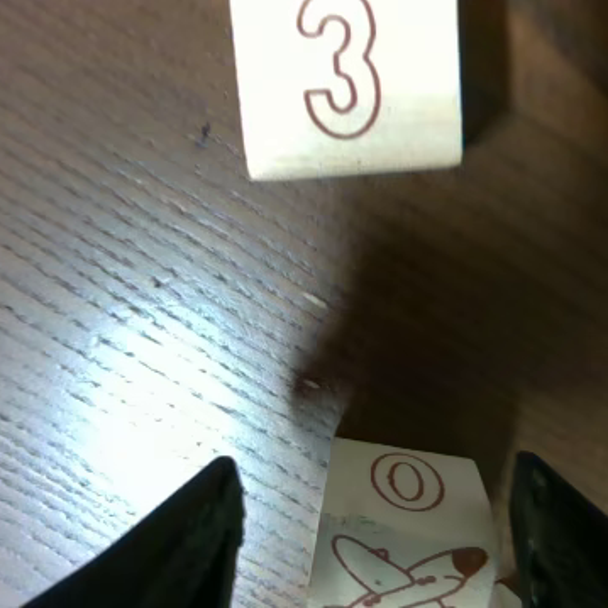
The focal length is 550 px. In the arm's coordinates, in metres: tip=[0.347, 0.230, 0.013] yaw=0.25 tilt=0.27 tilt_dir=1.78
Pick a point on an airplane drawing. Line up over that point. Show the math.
Airplane drawing: at (395, 581)
Where the gripper would land: (364, 496)
Gap right in the picture ≈ 0.006 m
Gap up in the picture ≈ -0.011 m
Picture right, in the arm's axes = (cos(yaw), sin(yaw)) = (cos(0.25), sin(0.25)) = (0.969, 0.247)
Picture up, in the arm's axes = (-sin(yaw), cos(yaw)) = (-0.247, 0.969)
Move = gap right * picture right + gap up * picture up = 0.006 * (0.969, 0.247) + (-0.011) * (-0.247, 0.969) = (0.009, -0.009) m
Target = tip + move = (0.347, 0.230) + (0.009, -0.009) = (0.356, 0.221) m
Length of the move = sqrt(0.009^2 + (-0.009)^2) = 0.013 m
Lined up already (within 0.02 m)? 0.013 < 0.02, so yes
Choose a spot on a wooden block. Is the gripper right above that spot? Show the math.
Wooden block: at (346, 60)
Where the gripper would land: (364, 496)
Gap right in the picture ≈ -0.003 m
Gap up in the picture ≈ 0.070 m
Picture right, in the arm's axes = (cos(yaw), sin(yaw)) = (cos(0.25), sin(0.25)) = (0.969, 0.247)
Picture up, in the arm's axes = (-sin(yaw), cos(yaw)) = (-0.247, 0.969)
Move = gap right * picture right + gap up * picture up = -0.003 * (0.969, 0.247) + 0.070 * (-0.247, 0.969) = (-0.020, 0.067) m
Target = tip + move = (0.347, 0.230) + (-0.020, 0.067) = (0.327, 0.297) m
Length of the move = sqrt((-0.020)^2 + 0.067^2) = 0.070 m
Lined up (within 0.02 m)? 0.070 >= 0.02, so no
